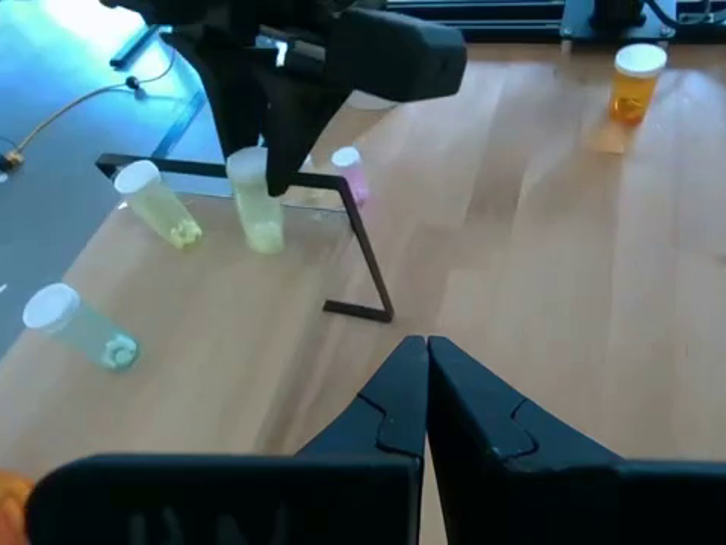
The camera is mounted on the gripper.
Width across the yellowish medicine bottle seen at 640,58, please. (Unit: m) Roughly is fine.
0.04
